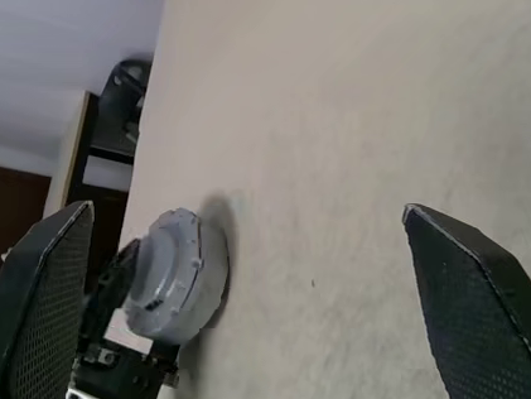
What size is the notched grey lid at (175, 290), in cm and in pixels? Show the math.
Actual span ≈ 8.1 cm
Opposite edges: (163, 340), (194, 213)
Apparent span = √((194 − 163)² + (340 − 213)²) = 131 px
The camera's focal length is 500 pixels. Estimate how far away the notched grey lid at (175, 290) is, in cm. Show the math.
Depth = focal length × actual span ÷ apparent span = 500 × 8.1 ÷ 131 = 30.9 cm
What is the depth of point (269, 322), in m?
0.260
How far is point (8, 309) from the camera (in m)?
0.069
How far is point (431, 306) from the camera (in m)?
0.092
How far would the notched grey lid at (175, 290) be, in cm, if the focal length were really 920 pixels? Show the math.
Depth = focal length × actual span ÷ apparent span = 920 × 8.1 ÷ 131 = 56.9 cm
